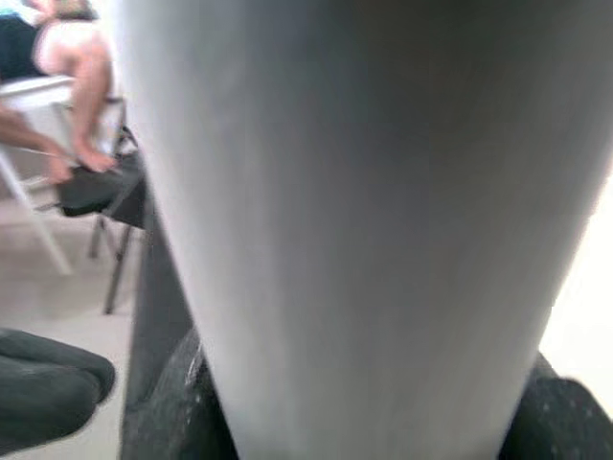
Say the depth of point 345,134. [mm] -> approx. 41 mm
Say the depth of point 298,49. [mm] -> approx. 38 mm
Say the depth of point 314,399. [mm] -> approx. 58 mm
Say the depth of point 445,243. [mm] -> approx. 45 mm
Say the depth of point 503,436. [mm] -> approx. 63 mm
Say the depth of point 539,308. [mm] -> approx. 54 mm
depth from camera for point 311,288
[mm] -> approx. 49 mm
